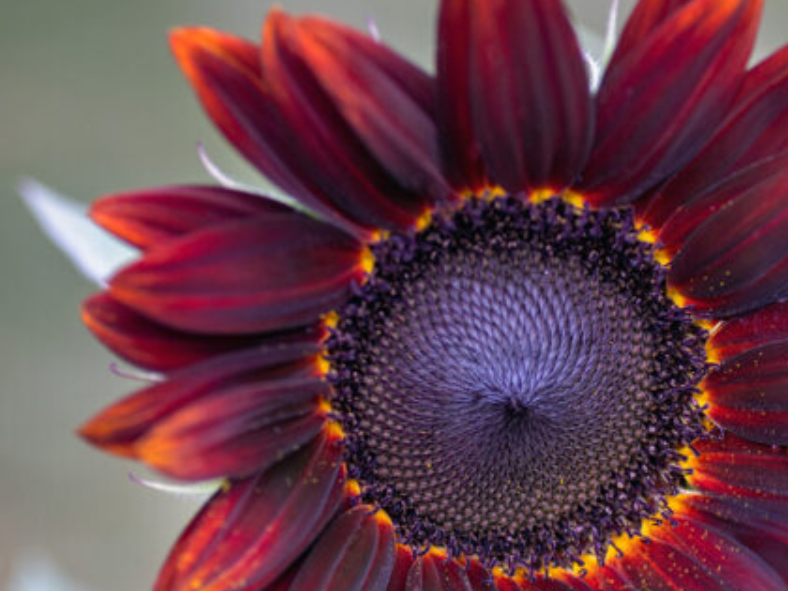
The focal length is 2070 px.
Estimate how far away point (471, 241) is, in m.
0.299
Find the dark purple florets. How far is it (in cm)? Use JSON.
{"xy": [516, 381], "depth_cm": 29.9}
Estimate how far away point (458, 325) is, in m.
0.300
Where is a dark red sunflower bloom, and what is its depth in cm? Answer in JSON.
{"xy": [533, 374], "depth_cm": 29.9}
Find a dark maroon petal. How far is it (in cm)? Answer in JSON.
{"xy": [509, 68], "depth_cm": 26.6}
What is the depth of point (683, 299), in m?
0.304
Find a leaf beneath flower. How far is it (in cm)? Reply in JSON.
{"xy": [75, 233], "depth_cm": 34.5}
